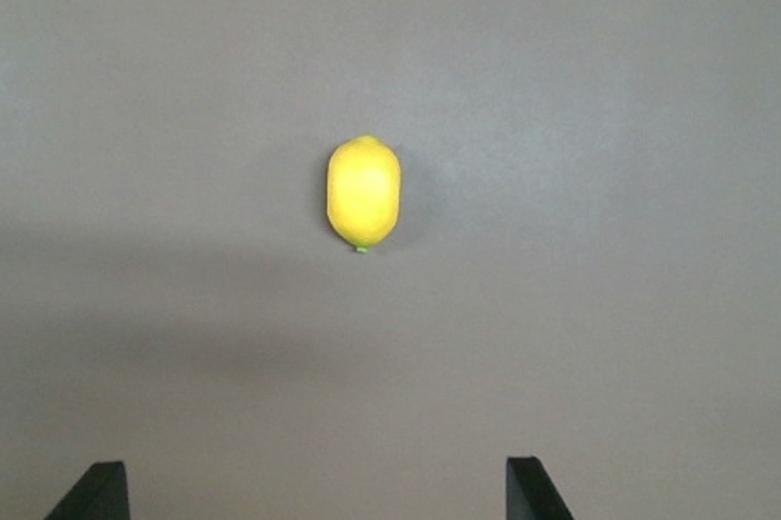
(1) the depth at the yellow lemon at (363, 165)? A rough figure will do.
Solution: Estimated at 482 mm.
(2) Which direction, left or right, aligns the end effector with the yellow lemon at (363, 165)?
Solution: Should be right.
